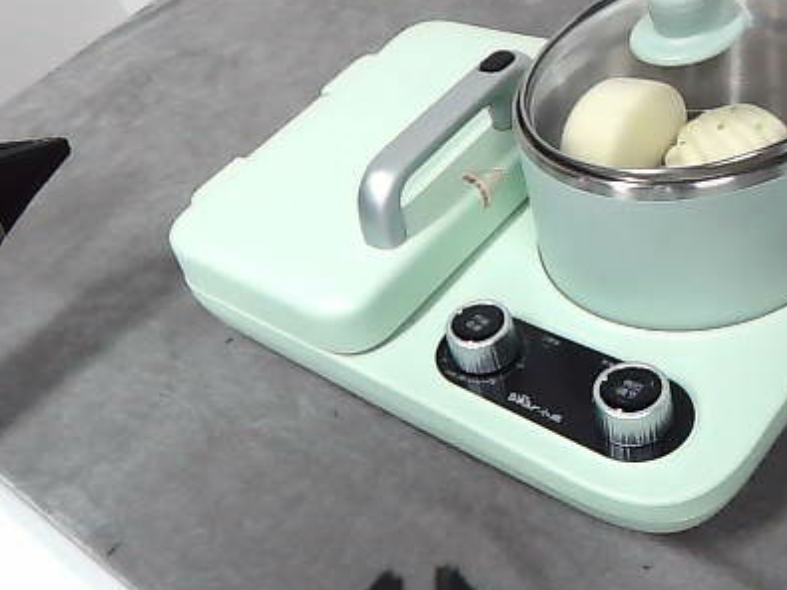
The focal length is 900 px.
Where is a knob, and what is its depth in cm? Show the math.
Pixel: (485, 343)
Opposite edges: (470, 303), (493, 371)
Size in pixels = sqrt((493 - 470)**2 + (371 - 303)**2) = 72 px
Physical size ~ 3.7 cm
Distance = focal length * physical size / size in pixels = 900 * 3.7 / 72 = 46.2 cm
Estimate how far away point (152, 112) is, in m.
0.811
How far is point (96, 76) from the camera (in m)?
0.884
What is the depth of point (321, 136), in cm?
54.3
